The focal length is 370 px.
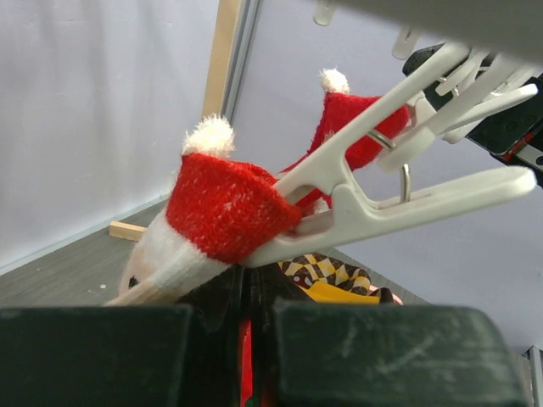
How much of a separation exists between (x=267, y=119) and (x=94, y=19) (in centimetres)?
39.4

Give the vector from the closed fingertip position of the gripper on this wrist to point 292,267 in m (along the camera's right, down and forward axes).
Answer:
(0.039, 0.069, 0.353)

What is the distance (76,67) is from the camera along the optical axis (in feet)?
1.55

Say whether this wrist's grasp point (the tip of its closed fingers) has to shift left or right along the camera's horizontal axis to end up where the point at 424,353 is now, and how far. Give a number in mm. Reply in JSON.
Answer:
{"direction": "right", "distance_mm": 24}

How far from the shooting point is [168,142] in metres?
0.71

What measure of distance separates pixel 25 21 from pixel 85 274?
337 mm

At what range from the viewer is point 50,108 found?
467 mm

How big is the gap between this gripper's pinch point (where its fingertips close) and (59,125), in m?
0.46

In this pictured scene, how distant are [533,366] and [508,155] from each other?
58.3 cm

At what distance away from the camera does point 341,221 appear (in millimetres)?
97

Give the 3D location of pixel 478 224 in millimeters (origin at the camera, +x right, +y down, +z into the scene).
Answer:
(359, 36, 654)

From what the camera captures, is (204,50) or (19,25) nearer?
(19,25)

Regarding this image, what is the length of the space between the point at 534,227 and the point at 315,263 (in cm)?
37.7

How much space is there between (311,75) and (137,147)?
35.4 centimetres

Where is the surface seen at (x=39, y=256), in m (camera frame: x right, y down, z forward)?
(-0.350, 0.080, 0.529)

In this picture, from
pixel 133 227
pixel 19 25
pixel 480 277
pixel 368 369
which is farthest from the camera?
pixel 480 277

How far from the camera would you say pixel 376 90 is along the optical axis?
663mm

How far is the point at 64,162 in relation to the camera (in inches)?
20.55

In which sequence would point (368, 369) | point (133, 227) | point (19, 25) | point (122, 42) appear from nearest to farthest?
point (368, 369) → point (19, 25) → point (122, 42) → point (133, 227)

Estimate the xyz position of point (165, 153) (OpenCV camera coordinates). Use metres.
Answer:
(-0.212, -0.099, 0.723)

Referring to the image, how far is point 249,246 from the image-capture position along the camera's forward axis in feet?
0.33

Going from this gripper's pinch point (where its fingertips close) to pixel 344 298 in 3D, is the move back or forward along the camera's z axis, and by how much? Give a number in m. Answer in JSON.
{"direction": "forward", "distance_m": 0.305}

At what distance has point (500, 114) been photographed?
0.794 feet

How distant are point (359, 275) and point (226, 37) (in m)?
0.37

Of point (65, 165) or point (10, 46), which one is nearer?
point (10, 46)

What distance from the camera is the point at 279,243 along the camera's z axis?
0.10m
